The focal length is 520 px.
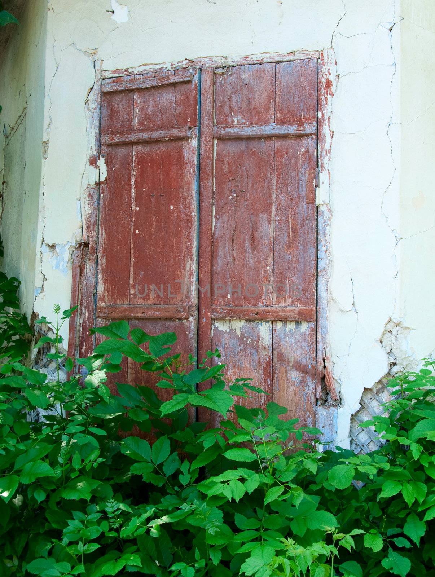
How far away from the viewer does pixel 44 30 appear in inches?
131

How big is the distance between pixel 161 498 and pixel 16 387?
2.57 feet

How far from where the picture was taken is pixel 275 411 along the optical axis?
236 centimetres

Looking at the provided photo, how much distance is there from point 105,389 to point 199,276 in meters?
0.90

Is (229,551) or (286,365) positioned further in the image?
(286,365)

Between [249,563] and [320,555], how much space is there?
36cm

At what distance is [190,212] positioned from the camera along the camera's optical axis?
291 centimetres

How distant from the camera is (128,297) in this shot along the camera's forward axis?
2.98 metres

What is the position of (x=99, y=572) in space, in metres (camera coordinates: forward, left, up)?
(1.78, 0.41, -0.98)

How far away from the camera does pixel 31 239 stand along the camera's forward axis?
10.9 ft

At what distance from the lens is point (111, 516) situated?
6.65ft

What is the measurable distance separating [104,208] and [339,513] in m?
2.06

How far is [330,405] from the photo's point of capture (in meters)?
2.69

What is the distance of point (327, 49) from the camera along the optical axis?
2.84 metres

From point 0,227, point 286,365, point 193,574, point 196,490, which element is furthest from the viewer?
point 0,227

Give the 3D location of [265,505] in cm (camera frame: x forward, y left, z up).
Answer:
(200, -19, -84)

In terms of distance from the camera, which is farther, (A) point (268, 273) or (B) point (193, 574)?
(A) point (268, 273)

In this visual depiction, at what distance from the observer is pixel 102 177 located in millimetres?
3084

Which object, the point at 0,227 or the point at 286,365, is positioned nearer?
the point at 286,365

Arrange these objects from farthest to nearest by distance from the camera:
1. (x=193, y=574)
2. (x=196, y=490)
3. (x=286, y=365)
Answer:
(x=286, y=365) → (x=196, y=490) → (x=193, y=574)

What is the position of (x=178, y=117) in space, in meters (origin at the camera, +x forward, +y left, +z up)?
(2.99, 0.22, 0.99)

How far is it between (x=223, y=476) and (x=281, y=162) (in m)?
1.71

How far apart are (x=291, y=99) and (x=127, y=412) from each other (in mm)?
1876
